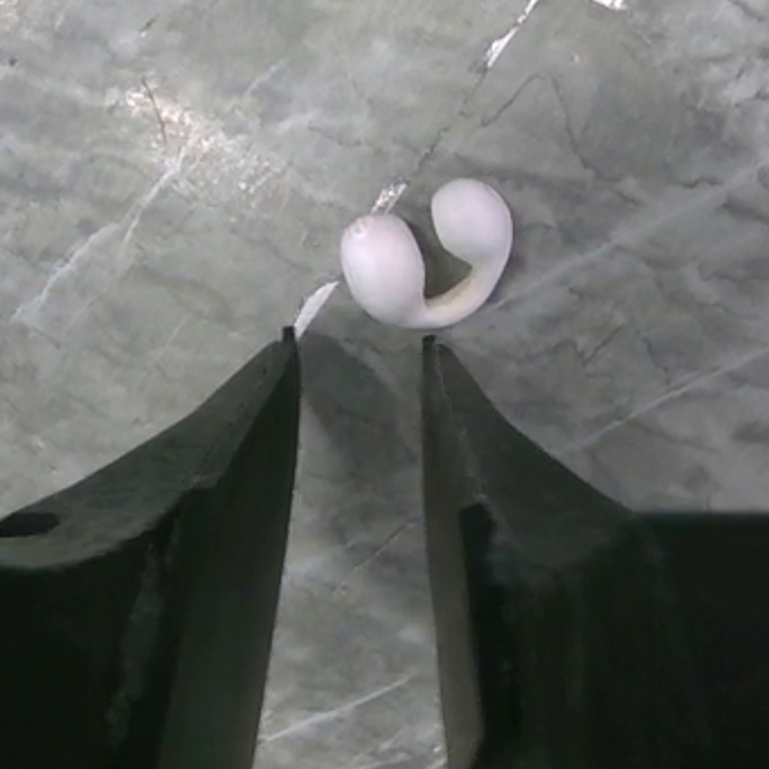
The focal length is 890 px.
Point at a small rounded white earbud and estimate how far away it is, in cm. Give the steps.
Pixel: (383, 266)
Edge pixels: (352, 292), (511, 229)
Apparent size = sqrt((511 - 352)**2 + (292 - 229)**2) = 171 px
Physical size ~ 2.8 cm
Depth = focal length * physical size / apparent size = 890 * 2.8 / 171 = 14.6 cm
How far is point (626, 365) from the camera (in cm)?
15.0
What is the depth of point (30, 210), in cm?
15.5
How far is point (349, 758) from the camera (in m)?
0.177
